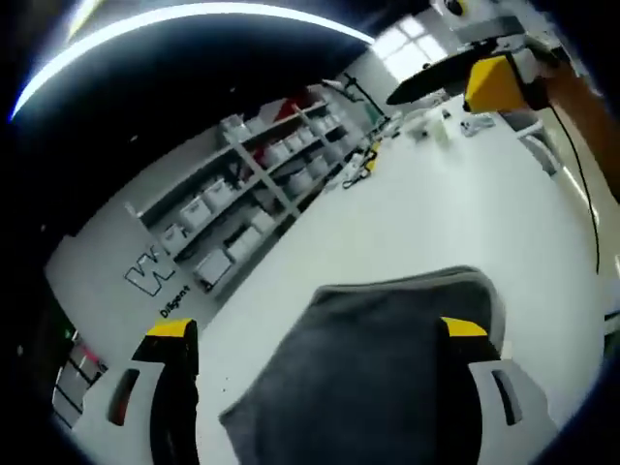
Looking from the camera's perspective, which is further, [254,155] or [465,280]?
[254,155]

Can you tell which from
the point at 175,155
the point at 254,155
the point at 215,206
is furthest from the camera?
the point at 254,155

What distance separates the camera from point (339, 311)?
13.31 inches

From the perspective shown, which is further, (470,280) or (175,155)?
(175,155)

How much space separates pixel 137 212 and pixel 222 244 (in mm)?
1288

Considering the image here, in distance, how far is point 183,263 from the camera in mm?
2167

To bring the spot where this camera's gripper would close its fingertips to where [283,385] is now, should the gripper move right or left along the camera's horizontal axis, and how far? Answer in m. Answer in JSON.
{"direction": "left", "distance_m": 0.045}

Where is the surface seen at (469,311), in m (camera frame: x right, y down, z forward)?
(0.166, 0.084, 0.161)

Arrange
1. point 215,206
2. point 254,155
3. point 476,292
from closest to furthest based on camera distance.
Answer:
point 476,292 < point 215,206 < point 254,155

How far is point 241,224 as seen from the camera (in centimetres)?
276.9

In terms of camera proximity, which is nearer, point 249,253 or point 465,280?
point 465,280

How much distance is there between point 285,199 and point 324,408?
245.9cm

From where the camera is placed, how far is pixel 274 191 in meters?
2.46

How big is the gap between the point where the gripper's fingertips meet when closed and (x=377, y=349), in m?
0.16

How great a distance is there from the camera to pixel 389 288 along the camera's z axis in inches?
11.71

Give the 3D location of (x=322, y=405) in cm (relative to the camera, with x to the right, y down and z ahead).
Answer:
(1.1, 21.4, 18.8)

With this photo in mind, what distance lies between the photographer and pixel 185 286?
2.12 m

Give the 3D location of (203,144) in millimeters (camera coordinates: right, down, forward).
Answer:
(-1687, -1345, 2658)

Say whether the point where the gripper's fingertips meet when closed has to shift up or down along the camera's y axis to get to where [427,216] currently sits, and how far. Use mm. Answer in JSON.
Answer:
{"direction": "up", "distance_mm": 82}

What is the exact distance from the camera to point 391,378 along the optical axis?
17.1cm

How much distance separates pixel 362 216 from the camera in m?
0.60

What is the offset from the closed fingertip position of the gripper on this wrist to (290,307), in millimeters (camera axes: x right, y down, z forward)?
(-54, 131, 349)

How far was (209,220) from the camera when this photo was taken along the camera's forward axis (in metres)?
1.90

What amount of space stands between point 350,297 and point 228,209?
2.66 meters

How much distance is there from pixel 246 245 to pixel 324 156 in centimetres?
214.0

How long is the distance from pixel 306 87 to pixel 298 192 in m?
2.97

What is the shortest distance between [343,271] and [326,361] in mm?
216
